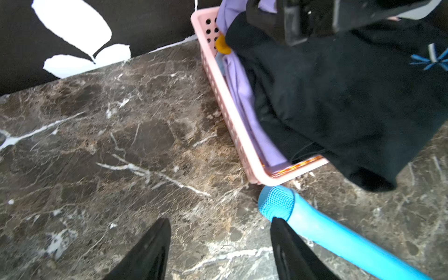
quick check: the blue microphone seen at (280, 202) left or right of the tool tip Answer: The blue microphone seen at (280, 202)? right.
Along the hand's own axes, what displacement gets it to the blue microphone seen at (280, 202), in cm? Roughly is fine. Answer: The TCP reaches the blue microphone seen at (280, 202) after a tool-frame translation of 7 centimeters to the right, 6 centimeters down and 7 centimeters forward.
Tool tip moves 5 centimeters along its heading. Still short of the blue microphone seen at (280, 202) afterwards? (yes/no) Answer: Yes.
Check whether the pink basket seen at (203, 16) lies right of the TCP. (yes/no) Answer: No.
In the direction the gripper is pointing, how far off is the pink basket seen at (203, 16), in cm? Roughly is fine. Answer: The pink basket seen at (203, 16) is 23 centimeters ahead.
